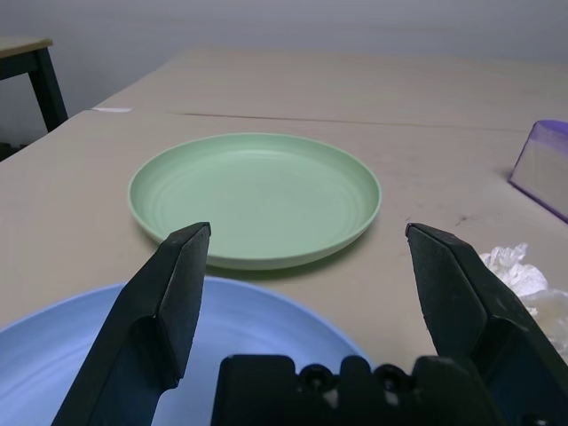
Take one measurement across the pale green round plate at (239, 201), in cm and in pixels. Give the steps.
True size ~ 18.1 cm
Endpoints: (129, 201), (380, 201)
Size in the image = 380 - 129 = 251 px
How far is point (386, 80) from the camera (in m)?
0.70
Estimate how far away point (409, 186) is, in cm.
32.8
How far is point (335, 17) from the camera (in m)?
1.09
